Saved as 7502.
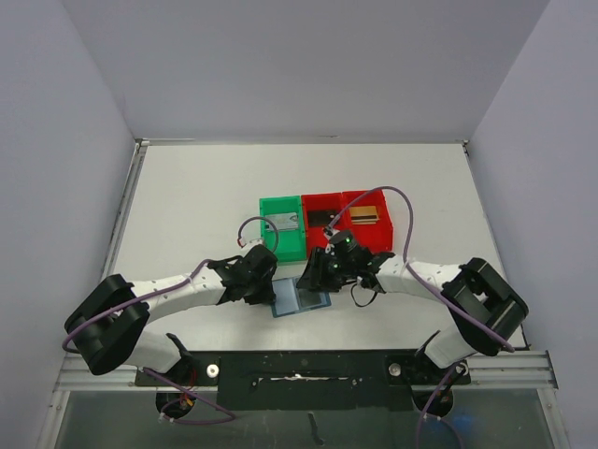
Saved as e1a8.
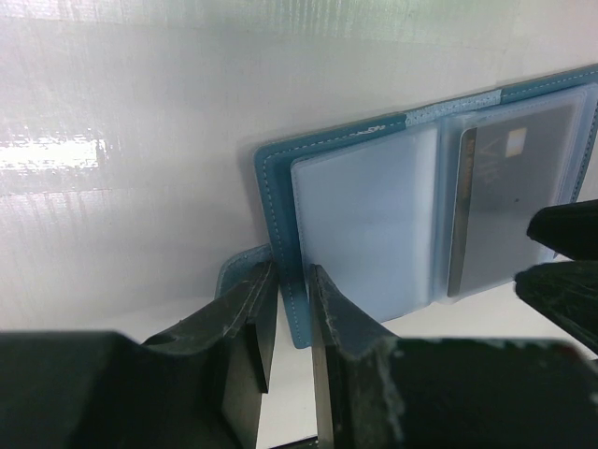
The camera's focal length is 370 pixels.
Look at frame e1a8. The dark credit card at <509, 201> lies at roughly 16 centimetres from the camera.
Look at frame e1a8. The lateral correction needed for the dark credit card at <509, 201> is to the right.
